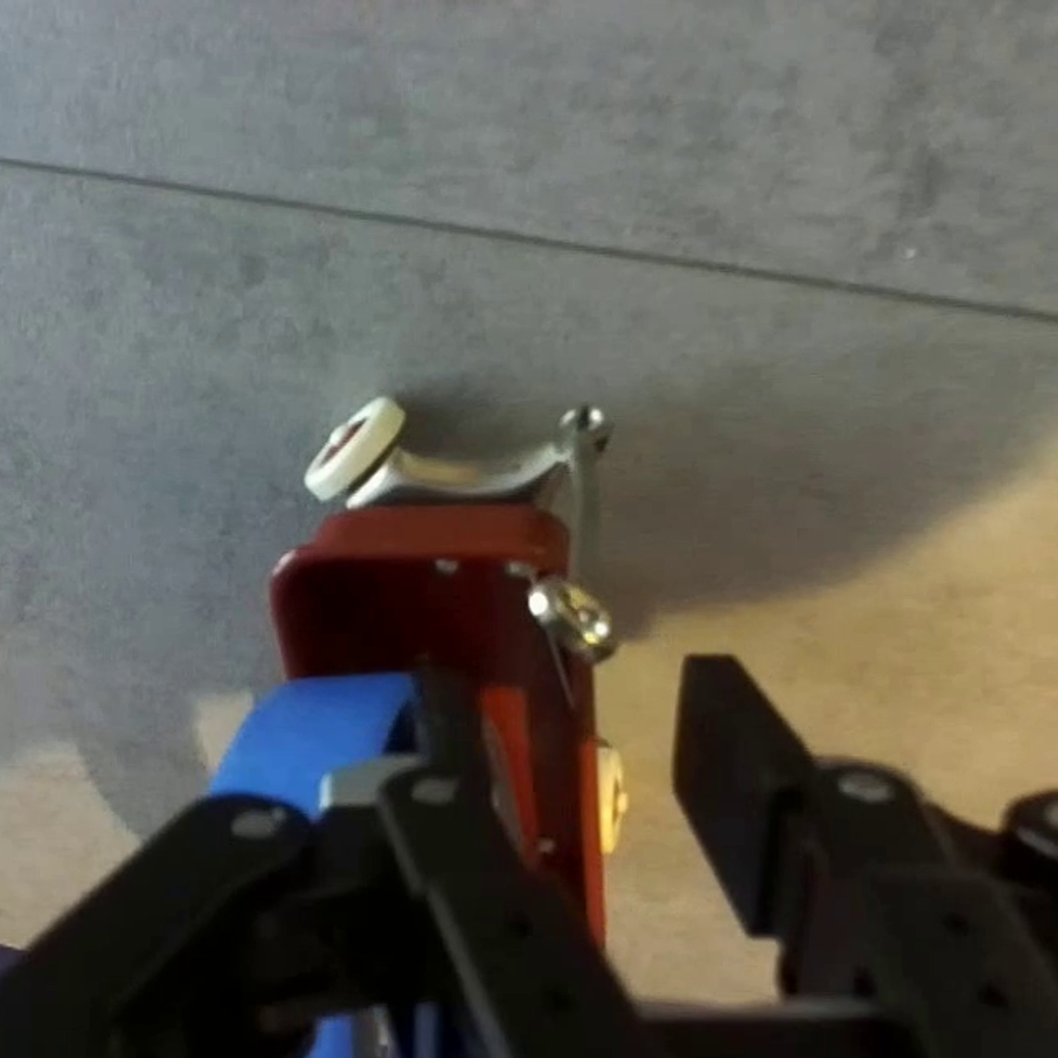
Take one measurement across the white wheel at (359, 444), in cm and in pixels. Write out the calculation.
Physical span ≈ 2.1 cm
Opposite edges: (311, 493), (399, 405)
Span in pixels = √((399 - 311)² + (493 - 405)²) = 124 px
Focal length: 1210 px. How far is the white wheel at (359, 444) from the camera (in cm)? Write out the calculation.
Depth = focal length × physical span / span in pixels = 1210 × 2.1 / 124 = 20.5 cm
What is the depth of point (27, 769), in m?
0.30
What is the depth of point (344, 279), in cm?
20.3
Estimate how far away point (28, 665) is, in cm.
27.6
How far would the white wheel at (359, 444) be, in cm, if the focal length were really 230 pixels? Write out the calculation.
Depth = focal length × physical span / span in pixels = 230 × 2.1 / 124 = 3.9 cm
